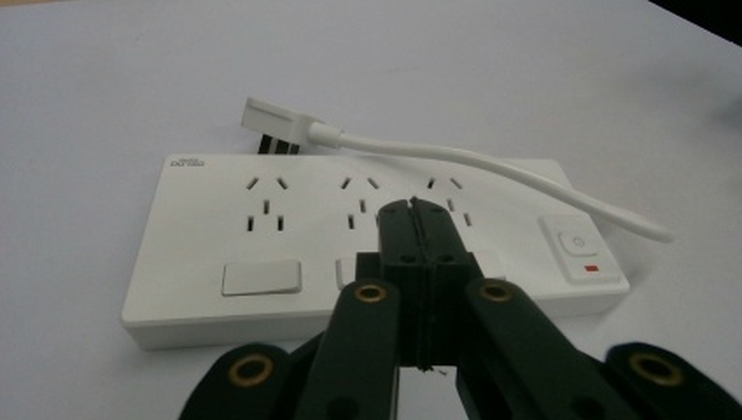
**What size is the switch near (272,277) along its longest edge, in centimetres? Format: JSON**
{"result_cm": 2.9}

